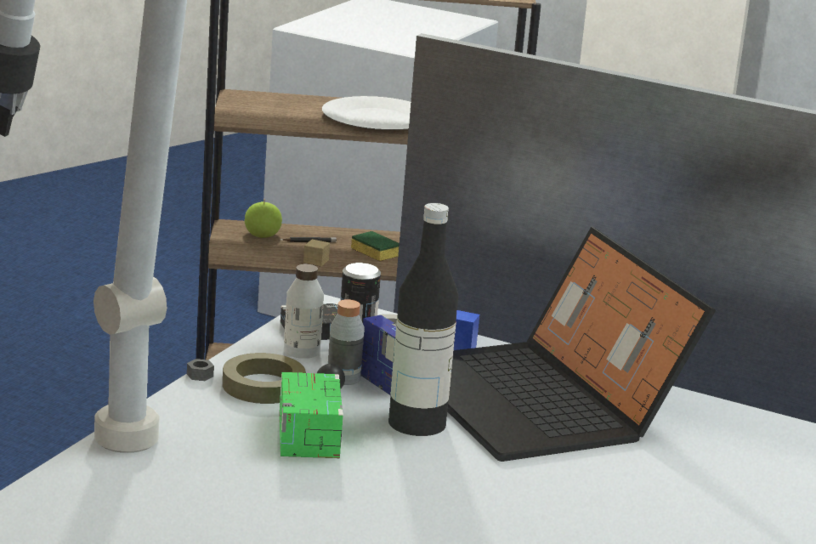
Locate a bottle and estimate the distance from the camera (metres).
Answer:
(303, 314), 2.576 metres

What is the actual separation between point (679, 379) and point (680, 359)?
1.789 ft

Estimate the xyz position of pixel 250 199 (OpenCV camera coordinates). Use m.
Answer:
(-0.504, -0.232, 5.931)

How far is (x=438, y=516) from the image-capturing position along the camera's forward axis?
2205 mm

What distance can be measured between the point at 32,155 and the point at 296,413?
3853 mm

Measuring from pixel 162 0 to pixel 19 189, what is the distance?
12.802ft

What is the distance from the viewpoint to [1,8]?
92.33 inches

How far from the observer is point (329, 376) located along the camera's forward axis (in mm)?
2403

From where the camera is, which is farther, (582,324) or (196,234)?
(196,234)

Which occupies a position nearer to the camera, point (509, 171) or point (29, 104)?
point (509, 171)

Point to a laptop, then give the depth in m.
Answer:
[581, 360], 2.574 m

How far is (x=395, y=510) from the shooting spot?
2.21 metres

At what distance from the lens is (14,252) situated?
5.34 metres

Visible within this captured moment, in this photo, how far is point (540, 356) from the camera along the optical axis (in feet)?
8.67

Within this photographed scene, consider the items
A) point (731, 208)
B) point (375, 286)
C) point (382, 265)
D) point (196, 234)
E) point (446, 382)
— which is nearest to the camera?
point (446, 382)

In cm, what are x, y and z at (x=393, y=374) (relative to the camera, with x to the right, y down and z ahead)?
(-1.9, 13.2, 240.1)

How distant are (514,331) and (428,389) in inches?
27.61

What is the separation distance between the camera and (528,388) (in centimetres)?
253.3

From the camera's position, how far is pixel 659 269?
2912 millimetres
